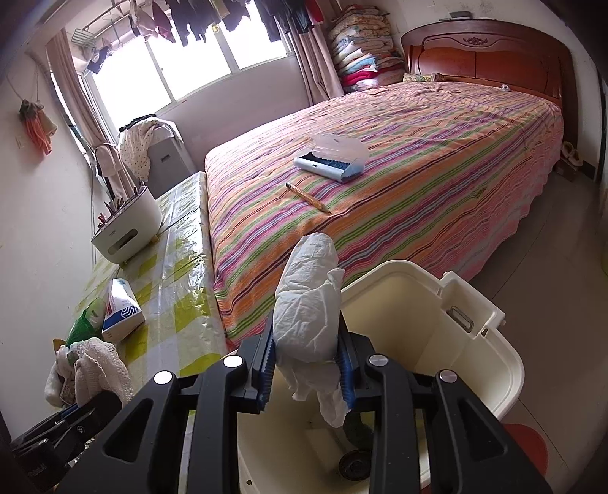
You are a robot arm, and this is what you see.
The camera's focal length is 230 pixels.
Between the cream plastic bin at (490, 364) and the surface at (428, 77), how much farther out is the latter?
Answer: 112.1 cm
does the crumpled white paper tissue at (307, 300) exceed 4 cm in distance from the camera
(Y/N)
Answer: Y
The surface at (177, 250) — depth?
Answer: 40.8 cm
